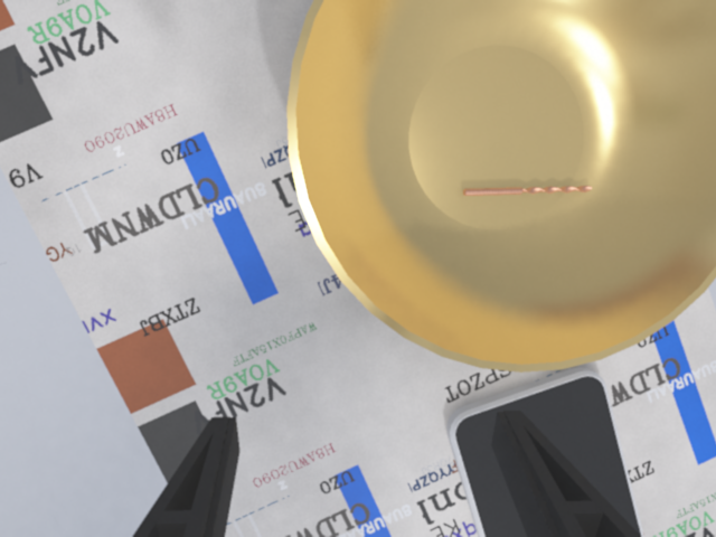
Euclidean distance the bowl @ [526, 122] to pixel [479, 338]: 9.4 centimetres
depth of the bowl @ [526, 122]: 22.3 centimetres
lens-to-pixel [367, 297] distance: 18.3 centimetres
